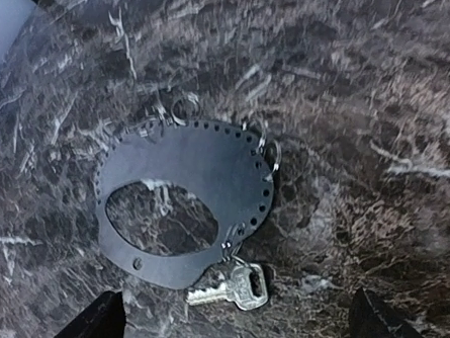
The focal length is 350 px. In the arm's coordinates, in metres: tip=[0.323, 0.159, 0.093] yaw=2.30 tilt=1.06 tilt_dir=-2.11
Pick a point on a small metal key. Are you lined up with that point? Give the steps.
Small metal key: pixel (244, 289)
Going straight down, the gripper lands at: (314, 315)
Error right in the picture ≈ -0.038 m
Error up in the picture ≈ 0.017 m
Picture right, in the arm's axes = (cos(yaw), sin(yaw)) = (cos(2.30), sin(2.30)) = (-0.666, 0.746)
Picture up, in the arm's axes = (-sin(yaw), cos(yaw)) = (-0.746, -0.666)
Move = error right × picture right + error up × picture up = -0.038 × (-0.666, 0.746) + 0.017 × (-0.746, -0.666) = (0.013, -0.040) m
New position = tip + move = (0.323, 0.159) + (0.013, -0.040) = (0.336, 0.119) m
Length of the move = √(0.013² + (-0.040)²) = 0.042 m
Lined up (within 0.02 m)? 0.042 ≥ 0.02, so no
